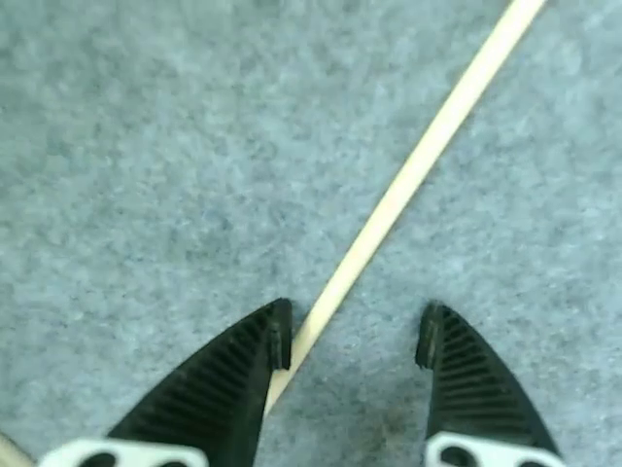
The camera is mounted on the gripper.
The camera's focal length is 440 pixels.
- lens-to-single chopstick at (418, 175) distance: 4 inches
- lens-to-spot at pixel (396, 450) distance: 5 inches
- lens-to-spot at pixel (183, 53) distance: 4 inches
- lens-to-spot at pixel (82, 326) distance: 5 inches
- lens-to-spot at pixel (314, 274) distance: 4 inches
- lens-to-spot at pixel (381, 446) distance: 5 inches
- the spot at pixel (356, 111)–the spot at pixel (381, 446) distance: 4 inches
